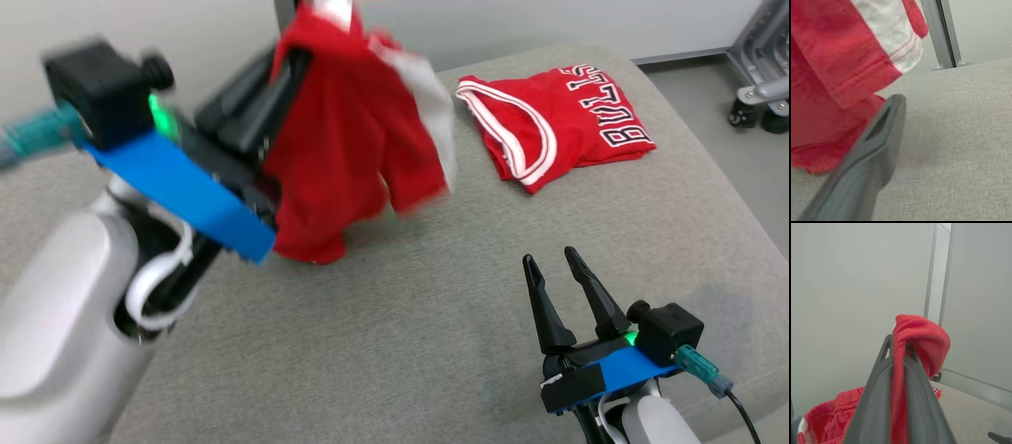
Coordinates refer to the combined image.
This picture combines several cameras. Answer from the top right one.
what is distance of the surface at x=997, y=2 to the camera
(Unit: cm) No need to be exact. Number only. 62
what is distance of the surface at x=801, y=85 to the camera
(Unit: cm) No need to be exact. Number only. 24
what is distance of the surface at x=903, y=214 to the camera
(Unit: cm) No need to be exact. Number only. 23
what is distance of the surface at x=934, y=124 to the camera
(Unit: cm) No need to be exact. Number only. 32
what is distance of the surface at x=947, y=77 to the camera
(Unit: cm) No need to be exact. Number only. 42
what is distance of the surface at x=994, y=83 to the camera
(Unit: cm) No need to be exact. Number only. 36
